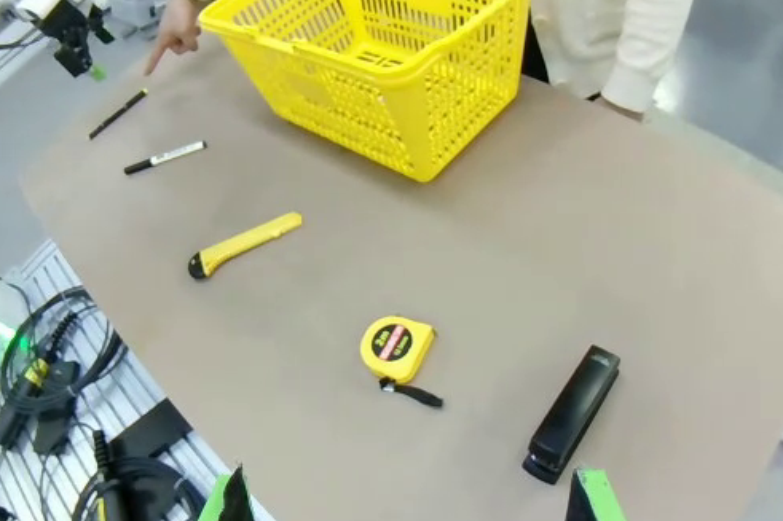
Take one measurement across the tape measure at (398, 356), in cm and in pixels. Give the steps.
Real size ≈ 7.5 cm
Edges: (394, 315), (403, 395)
Size in the image = √((403 − 394)² + (395 − 315)²) = 81 px
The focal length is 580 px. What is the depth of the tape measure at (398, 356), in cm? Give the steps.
Depth = focal length × real size / size in the image = 580 × 7.5 / 81 = 53.7 cm
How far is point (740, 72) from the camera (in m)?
1.915
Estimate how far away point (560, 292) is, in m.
0.546
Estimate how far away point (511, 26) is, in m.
0.564
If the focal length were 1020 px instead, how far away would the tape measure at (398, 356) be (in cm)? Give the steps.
Depth = focal length × real size / size in the image = 1020 × 7.5 / 81 = 94.4 cm
